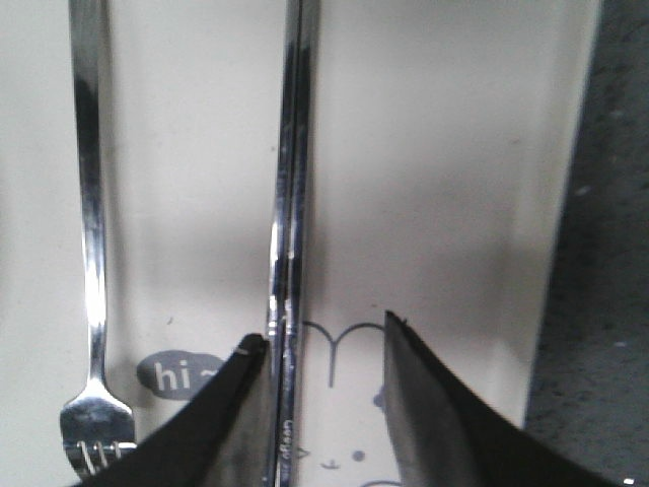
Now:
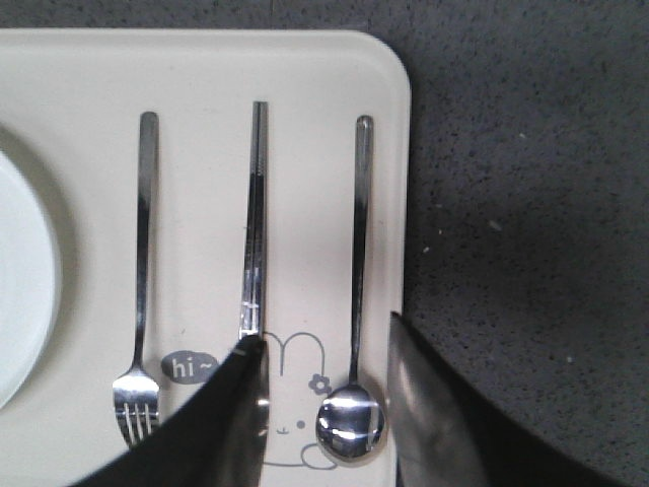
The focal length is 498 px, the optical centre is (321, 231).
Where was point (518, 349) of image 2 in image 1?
out of view
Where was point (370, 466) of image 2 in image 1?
out of view
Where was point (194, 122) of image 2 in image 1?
out of view
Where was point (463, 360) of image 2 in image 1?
[621, 367]
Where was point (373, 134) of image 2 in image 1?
out of view
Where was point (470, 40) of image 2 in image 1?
out of view
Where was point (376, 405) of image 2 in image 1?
hidden
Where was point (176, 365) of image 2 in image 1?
[162, 373]
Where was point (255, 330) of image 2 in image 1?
[288, 320]
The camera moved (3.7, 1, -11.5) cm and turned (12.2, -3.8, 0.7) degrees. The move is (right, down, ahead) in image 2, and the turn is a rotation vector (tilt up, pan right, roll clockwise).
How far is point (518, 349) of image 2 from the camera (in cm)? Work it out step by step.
Match in image 1: out of view, so can't triangulate
Estimated depth ≈ 26.1 cm
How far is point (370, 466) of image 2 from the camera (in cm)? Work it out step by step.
Match in image 1: out of view, so can't triangulate
Estimated depth ≈ 26.3 cm
